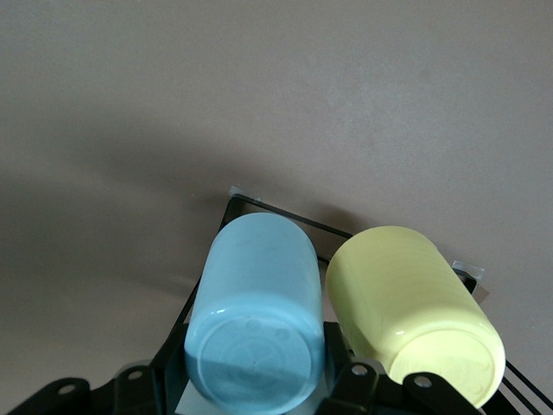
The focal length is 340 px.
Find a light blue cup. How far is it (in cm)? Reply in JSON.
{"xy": [254, 343], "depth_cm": 12.7}
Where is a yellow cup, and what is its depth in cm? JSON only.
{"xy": [408, 316], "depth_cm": 14.0}
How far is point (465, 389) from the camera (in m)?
0.142
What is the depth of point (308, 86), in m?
0.266
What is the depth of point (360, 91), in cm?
26.7
